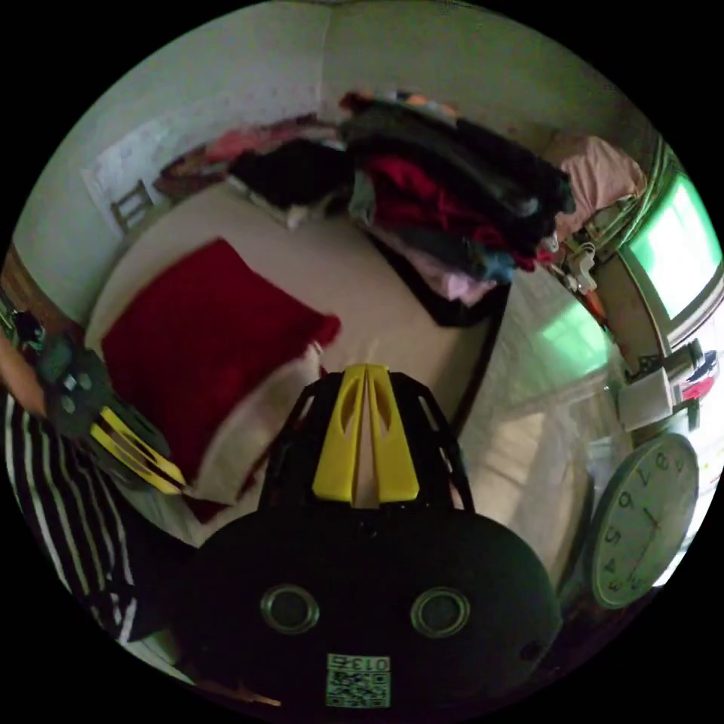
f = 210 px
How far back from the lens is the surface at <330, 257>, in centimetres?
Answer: 39.1 cm.
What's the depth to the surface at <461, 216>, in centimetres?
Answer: 24.3 cm.
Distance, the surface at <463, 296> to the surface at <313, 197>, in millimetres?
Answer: 409 mm.
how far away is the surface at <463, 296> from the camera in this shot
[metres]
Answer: 0.350 m.
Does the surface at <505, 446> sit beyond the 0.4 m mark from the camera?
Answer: No.
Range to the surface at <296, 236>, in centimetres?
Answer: 40.7 cm.
